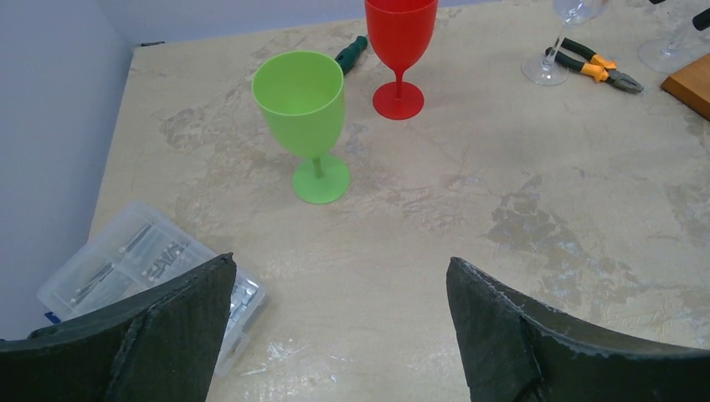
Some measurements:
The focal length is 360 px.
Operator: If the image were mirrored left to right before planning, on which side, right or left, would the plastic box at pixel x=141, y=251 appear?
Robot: right
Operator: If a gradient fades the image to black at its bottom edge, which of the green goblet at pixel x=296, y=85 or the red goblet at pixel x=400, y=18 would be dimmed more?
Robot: the green goblet
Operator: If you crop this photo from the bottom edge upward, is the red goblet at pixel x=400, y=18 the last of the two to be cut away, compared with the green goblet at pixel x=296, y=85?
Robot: yes
